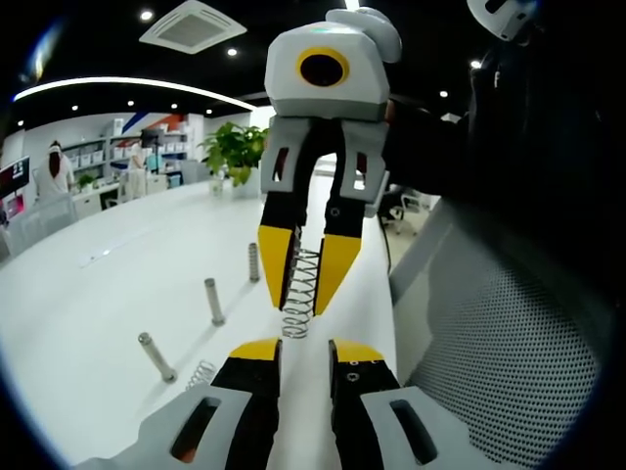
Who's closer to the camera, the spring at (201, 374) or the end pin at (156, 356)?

Closer: the end pin

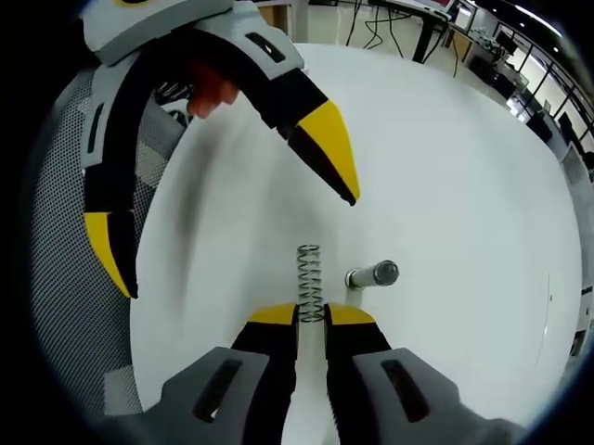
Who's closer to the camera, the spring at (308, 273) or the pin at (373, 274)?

Closer: the pin

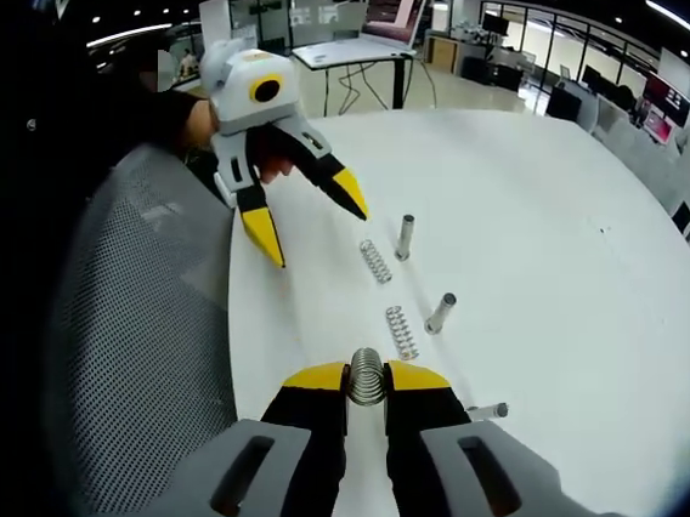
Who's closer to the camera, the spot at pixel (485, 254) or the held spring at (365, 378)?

Closer: the held spring at (365, 378)

